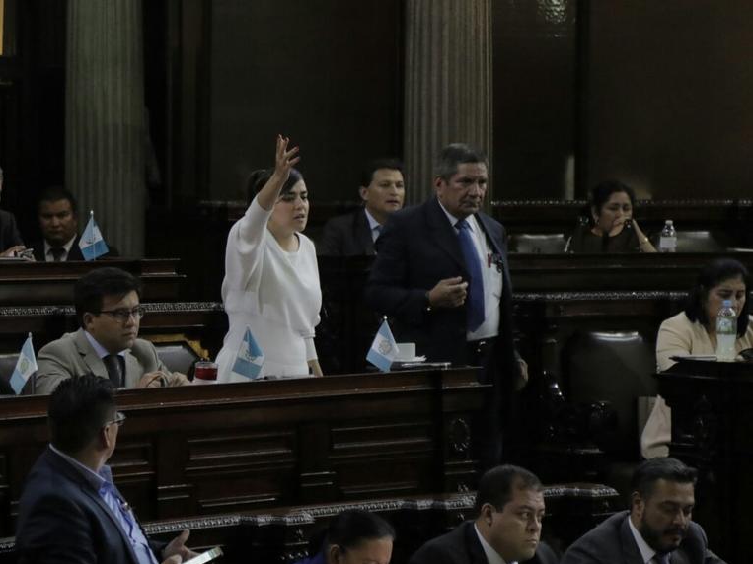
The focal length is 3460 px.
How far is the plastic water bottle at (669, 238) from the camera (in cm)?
1856.2
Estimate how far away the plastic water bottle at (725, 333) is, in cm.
1311.7
